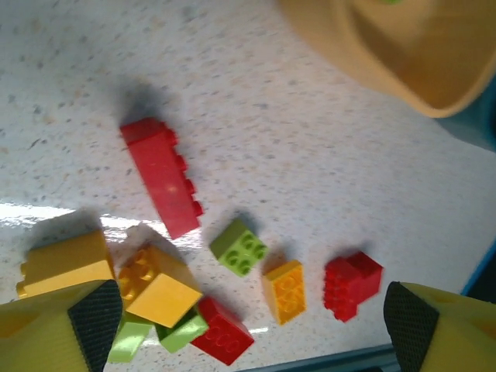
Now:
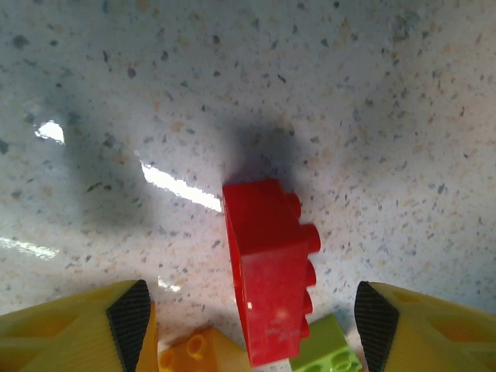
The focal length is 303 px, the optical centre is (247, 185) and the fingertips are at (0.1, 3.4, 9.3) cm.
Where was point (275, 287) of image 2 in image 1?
[158, 167]
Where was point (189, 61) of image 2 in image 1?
[72, 53]
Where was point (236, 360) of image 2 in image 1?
[180, 272]
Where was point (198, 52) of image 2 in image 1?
[75, 47]
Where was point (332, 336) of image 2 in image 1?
[238, 230]
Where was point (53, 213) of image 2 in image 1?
[12, 166]
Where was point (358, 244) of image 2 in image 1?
[227, 156]
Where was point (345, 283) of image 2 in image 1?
[234, 190]
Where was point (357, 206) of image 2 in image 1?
[213, 127]
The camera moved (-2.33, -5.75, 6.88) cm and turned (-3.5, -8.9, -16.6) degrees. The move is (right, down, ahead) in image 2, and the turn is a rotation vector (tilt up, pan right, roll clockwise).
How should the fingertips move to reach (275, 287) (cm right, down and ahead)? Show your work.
In image 1: (158, 167)
Lens distortion: small
Corrected for the turn = (158, 167) rotated by (3.5, 8.9, 16.6) degrees = (217, 132)
Parallax in y = 132 − 287 = -155 px
Pixels from centre = 132 − 185 = -53 px
Depth = (focal length × move down − pixels from centre × move ahead) / parallax = (303 × (-5.75) − (-53) × 6.88) / (-155) = (-1742.25 − (-364.64)) / (-155) = -1377.61 / (-155) = 8.9 cm
Right of the camera = (x − centre x) × depth / focal length = (275 − 247) × 8.9 / 303 = 0.8 cm
Down from the camera = (y − centre y) × depth / focal length = (287 − 185) × 8.9 / 303 = 3.0 cm
From the fingertips = (right, down, depth) − fingertips = (0.8, 3.0, 8.9) − (0.1, 3.4, 9.3) = (0.7, -0.4, -0.4) cm
Between the fingers? yes
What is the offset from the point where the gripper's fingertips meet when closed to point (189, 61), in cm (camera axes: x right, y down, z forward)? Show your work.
In image 1: (72, 53)
Lens distortion: small
Corrected for the turn = (72, 53) rotated by (3.5, 8.9, 16.6) degrees = (170, 3)
Parallax in y = 3 − 61 = -58 px
Pixels from centre = 3 − 185 = -182 px
Depth = (focal length × move down − pixels from centre × move ahead) / parallax = (303 × (-5.75) − (-182) × 6.88) / (-58) = (-1742.25 − (-1252.16)) / (-58) = -490.09 / (-58) = 8.4 cm
Right of the camera = (x − centre x) × depth / focal length = (189 − 247) × 8.4 / 303 = -1.6 cm
Down from the camera = (y − centre y) × depth / focal length = (61 − 185) × 8.4 / 303 = -3.4 cm
From the fingertips = (right, down, depth) − fingertips = (-1.6, -3.4, 8.4) − (0.1, 3.4, 9.3) = (-1.7, -6.8, -0.9) cm
Between the fingers? no
